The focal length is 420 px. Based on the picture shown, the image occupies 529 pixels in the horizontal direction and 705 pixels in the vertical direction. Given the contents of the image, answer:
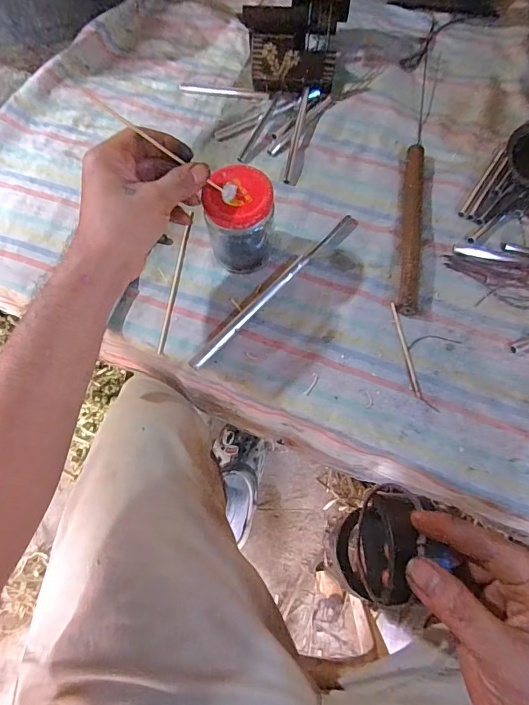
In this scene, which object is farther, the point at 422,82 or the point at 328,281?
the point at 422,82

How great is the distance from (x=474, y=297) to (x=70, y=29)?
61.2 cm

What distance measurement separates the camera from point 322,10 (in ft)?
1.56

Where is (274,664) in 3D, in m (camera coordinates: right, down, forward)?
(0.009, 0.283, 0.378)

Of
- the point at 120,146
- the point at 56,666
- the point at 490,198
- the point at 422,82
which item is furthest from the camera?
the point at 422,82

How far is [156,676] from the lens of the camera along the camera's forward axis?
34.6 centimetres

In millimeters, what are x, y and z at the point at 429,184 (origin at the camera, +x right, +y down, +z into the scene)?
(185, -190, 471)

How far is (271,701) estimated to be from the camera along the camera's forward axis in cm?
36.0

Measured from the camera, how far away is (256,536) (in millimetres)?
846

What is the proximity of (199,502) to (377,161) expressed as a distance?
1.407 feet

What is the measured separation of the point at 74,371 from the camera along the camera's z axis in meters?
0.30

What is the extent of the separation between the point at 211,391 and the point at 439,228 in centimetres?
30.1

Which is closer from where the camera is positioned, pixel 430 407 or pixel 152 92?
pixel 430 407

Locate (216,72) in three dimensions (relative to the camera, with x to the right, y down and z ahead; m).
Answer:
(-0.064, -0.372, 0.554)

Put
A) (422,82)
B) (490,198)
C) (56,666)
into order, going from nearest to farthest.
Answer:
(56,666) → (490,198) → (422,82)

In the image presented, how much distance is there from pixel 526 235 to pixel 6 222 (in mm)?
576

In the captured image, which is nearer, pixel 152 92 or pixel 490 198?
pixel 490 198

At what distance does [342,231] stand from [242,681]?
44.3 centimetres

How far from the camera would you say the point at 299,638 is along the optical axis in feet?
2.58

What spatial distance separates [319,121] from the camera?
1.653 ft

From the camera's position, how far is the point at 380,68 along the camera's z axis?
0.54 m

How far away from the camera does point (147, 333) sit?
427 millimetres

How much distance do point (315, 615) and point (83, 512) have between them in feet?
1.94
